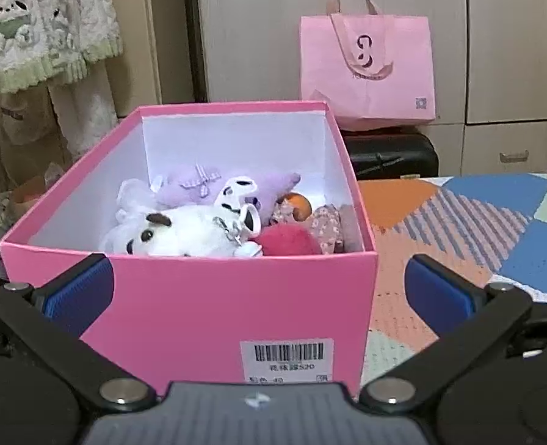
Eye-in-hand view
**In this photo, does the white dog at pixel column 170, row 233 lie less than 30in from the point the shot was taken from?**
yes

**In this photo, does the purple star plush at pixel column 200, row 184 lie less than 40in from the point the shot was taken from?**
yes

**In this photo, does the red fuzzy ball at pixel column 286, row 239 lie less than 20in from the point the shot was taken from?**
yes

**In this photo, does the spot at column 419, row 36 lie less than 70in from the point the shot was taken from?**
yes

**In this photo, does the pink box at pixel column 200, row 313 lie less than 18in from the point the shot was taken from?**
yes

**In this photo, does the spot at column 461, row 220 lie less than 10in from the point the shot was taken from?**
no

